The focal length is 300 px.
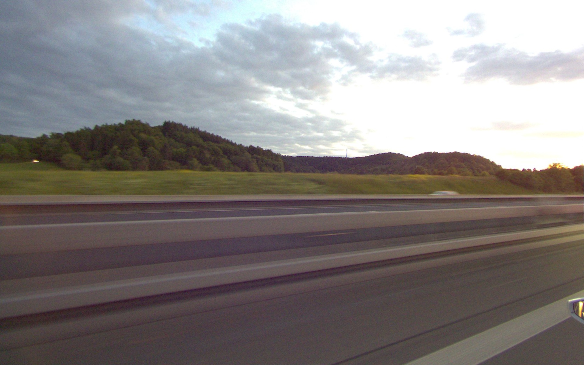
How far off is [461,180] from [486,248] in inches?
3008

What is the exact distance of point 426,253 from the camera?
3976 millimetres

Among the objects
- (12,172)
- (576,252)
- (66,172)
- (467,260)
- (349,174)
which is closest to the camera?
(467,260)

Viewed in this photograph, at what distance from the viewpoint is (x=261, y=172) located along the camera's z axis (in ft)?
178

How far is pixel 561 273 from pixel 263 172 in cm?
4964

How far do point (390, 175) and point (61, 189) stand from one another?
59.3 m

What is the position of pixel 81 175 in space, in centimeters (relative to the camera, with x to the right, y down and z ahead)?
(-2507, -100, 3538)

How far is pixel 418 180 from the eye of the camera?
206ft

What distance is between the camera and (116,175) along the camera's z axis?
125 feet

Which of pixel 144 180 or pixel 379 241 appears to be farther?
pixel 144 180

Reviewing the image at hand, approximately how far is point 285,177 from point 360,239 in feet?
135

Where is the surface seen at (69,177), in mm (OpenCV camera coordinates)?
(-25333, -757, 33787)

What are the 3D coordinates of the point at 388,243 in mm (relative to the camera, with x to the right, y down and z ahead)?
(2361, 1412, 7529)

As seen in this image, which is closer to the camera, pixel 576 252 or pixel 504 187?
pixel 576 252

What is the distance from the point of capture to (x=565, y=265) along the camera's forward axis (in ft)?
19.2

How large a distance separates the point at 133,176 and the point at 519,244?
39968 millimetres

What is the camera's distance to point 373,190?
169ft

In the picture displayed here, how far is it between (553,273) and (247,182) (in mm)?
39404

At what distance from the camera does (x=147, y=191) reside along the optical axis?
113 ft

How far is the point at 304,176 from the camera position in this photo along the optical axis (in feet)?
175

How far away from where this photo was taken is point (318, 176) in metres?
52.6

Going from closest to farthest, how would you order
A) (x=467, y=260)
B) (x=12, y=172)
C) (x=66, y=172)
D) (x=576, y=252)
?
(x=467, y=260)
(x=576, y=252)
(x=12, y=172)
(x=66, y=172)

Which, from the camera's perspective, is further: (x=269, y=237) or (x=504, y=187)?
(x=504, y=187)
